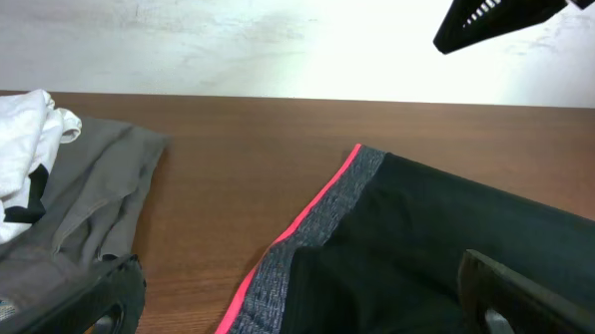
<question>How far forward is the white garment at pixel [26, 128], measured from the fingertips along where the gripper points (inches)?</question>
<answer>Something like 8 inches.</answer>
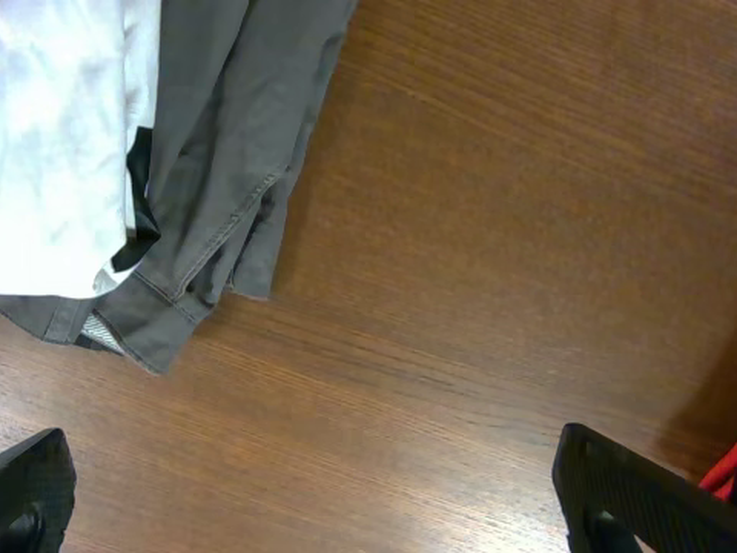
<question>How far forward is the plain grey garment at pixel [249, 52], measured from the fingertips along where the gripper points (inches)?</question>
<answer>Something like 8 inches.</answer>
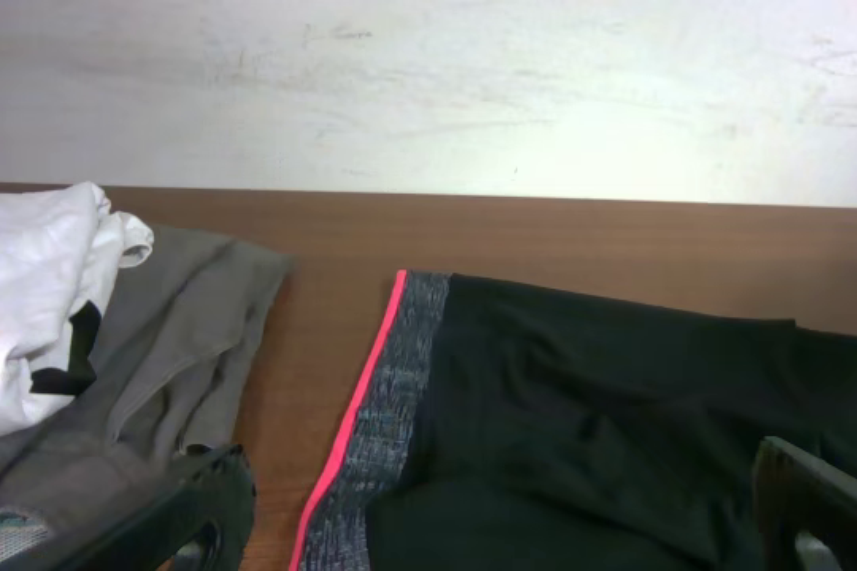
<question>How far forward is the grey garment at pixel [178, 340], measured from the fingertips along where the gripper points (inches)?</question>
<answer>Something like 7 inches.</answer>
